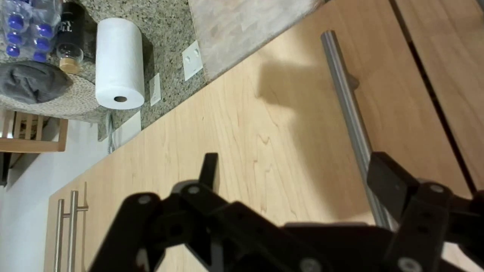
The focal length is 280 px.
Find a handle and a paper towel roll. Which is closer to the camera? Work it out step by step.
Handle: at (335, 57), depth ≈ 20.0 cm
Paper towel roll: at (120, 78), depth ≈ 90.3 cm
Depths: 20.0 < 90.3
Answer: handle
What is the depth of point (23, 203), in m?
2.509
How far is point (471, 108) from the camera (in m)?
0.165
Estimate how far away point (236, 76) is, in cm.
32.1
